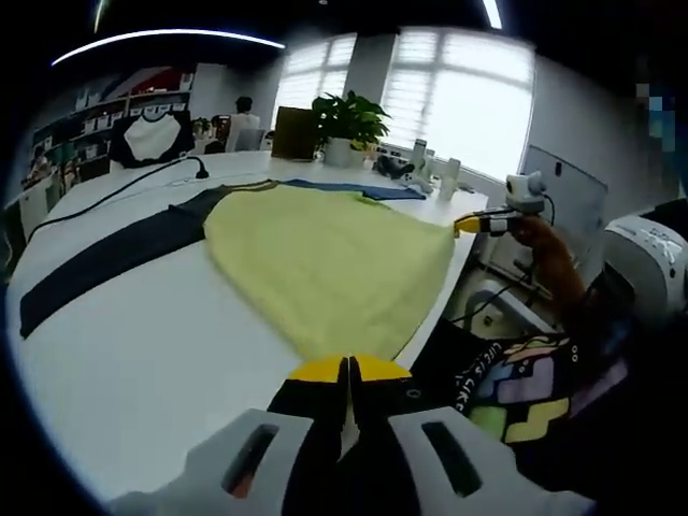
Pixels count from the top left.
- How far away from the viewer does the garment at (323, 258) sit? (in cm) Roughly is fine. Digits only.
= 24
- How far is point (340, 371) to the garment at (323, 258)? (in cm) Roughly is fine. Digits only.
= 16
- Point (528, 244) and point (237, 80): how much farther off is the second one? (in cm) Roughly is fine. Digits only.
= 319
